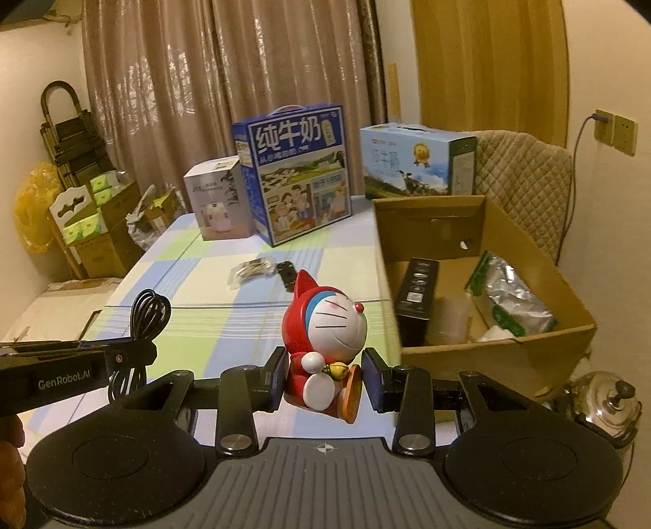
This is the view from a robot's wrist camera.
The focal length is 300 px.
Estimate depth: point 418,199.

0.488 meters

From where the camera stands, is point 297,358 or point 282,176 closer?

point 297,358

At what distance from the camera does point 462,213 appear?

0.490 meters

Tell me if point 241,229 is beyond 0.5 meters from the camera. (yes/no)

yes

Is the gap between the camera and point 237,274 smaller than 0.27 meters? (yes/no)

no

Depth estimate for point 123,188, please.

1.257 meters

